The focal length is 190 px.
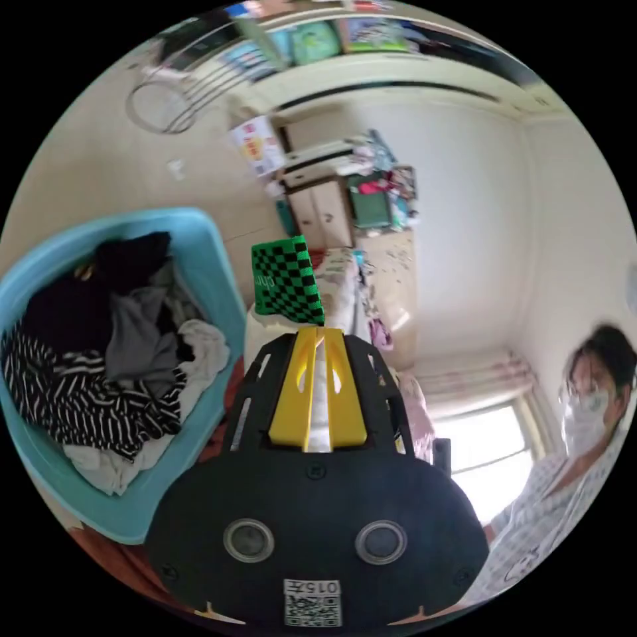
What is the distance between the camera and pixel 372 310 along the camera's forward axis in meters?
1.67

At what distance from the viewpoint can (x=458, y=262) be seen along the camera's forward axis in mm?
1702

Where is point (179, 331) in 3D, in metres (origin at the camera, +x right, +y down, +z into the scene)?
(-0.333, 0.014, 0.365)

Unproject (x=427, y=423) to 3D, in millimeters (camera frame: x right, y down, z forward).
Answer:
(959, 876, 1367)

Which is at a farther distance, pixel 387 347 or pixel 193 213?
pixel 387 347

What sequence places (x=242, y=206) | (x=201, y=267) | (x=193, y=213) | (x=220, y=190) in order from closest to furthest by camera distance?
(x=193, y=213) → (x=201, y=267) → (x=220, y=190) → (x=242, y=206)

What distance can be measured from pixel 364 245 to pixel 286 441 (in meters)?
1.93

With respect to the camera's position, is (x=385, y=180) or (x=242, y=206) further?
(x=385, y=180)

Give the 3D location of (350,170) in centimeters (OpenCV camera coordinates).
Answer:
(23.3, -118.9, 112.8)

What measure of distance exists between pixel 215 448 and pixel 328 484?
1.057ft

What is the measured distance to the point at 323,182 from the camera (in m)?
1.13

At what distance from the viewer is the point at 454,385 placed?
202.8 centimetres

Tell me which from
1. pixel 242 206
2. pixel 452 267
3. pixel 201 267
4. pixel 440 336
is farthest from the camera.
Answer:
pixel 440 336

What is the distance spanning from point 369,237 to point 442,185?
992mm

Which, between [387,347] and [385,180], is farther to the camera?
[387,347]

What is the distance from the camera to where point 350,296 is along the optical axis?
846mm

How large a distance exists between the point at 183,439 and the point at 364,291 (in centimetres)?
152.2

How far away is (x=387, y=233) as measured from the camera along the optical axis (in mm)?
1666

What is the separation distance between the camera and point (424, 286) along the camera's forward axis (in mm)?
1971

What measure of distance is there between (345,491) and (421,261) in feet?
7.28

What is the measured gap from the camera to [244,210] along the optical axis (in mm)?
923

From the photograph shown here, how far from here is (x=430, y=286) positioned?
77.08 inches

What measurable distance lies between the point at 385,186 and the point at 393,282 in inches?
40.89
